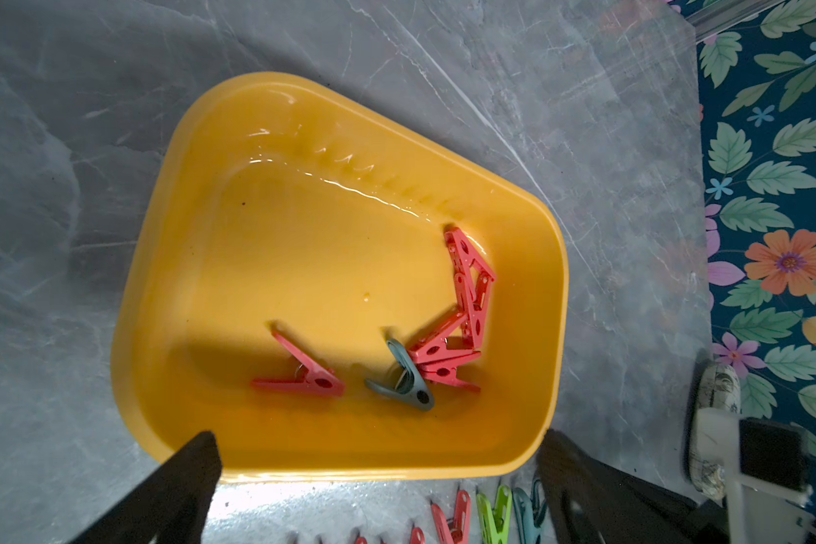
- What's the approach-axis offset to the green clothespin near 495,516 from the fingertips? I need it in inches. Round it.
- Along the gripper's pointing direction, the green clothespin near 495,516 lies ahead of the fingertips by 4 inches.
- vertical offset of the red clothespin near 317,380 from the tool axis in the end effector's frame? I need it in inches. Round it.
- The up/down offset of the red clothespin near 317,380 from the tool axis, in gripper coordinates, is 3 inches down.
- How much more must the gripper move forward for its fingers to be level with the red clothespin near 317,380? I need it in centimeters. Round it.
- The along-axis distance from the fingertips to the red clothespin near 317,380 works out to 9 centimeters.
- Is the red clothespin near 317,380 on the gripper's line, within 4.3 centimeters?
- No.
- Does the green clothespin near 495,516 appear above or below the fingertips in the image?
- The green clothespin near 495,516 appears below the fingertips in the image.
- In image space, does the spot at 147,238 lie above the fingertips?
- Yes.
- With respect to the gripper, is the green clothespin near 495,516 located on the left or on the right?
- Aligning the TCP with the green clothespin near 495,516 requires a shift to the right.
